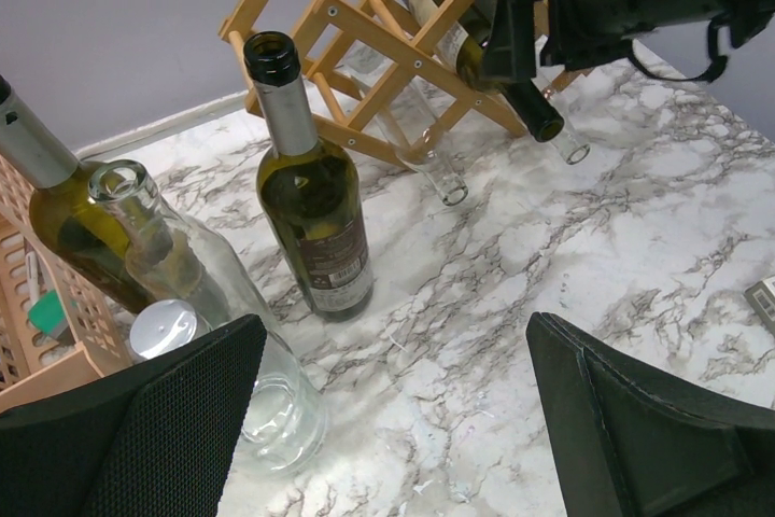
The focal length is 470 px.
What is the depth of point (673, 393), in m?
0.082
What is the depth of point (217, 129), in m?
0.615
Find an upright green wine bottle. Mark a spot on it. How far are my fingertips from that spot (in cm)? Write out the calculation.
Where the fingertips would meet: pixel (395, 323), depth ≈ 14.9 cm
Upright green wine bottle: pixel (313, 205), depth ≈ 31.9 cm
Ahead = object depth - fingertip depth = 31.9 - 14.9 = 17.0 cm
Right of the fingertips ≈ -6.4 cm
Down from the fingertips ≈ -5.9 cm
Distance = √(ahead² + right² + down²) = √(17.0² + (-6.4)² + (-5.9)²) = 19.1 cm
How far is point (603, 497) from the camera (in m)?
0.096
